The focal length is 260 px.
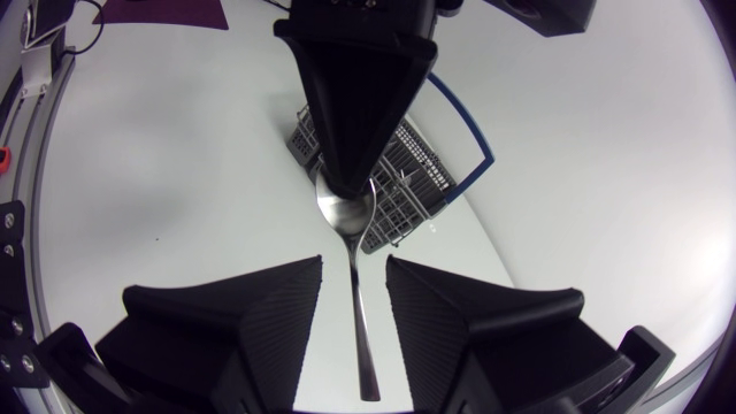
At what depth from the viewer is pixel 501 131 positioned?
2.087ft

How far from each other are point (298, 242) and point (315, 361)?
0.144m

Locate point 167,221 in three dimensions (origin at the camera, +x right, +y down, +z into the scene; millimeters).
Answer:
(-196, 28, 217)

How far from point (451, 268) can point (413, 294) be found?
0.450 m

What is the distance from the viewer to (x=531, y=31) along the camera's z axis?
0.508 m

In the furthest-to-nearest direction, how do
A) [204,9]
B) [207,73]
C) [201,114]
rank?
[204,9] → [207,73] → [201,114]

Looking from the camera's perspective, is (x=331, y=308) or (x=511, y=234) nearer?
(x=331, y=308)

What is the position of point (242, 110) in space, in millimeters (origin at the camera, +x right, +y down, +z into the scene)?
(-181, -130, 368)

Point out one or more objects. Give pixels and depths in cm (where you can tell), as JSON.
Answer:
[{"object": "metal spoon", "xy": [359, 299]}, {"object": "blue handle", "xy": [467, 119], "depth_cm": 29.2}]

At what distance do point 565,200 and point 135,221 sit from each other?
84.9 cm

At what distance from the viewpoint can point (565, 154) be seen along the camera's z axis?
52.2 cm

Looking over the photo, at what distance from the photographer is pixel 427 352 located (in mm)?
61

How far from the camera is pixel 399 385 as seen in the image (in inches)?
10.47

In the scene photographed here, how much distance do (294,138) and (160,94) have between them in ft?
0.735

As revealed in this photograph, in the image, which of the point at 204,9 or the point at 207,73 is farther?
the point at 204,9

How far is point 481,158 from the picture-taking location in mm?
689

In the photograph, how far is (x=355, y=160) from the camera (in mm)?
120

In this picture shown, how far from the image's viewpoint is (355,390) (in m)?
0.235
